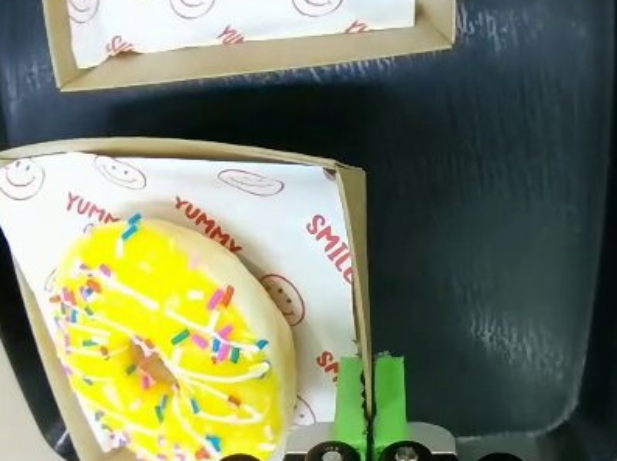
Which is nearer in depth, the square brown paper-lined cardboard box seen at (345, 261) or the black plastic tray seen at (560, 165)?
The square brown paper-lined cardboard box

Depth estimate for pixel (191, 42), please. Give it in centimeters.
18.0 cm

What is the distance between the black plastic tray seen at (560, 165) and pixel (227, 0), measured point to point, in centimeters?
13.4 cm

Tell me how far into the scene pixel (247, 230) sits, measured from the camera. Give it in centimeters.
15.4 cm

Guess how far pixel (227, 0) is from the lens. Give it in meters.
0.173 m

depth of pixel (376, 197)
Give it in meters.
0.212 m

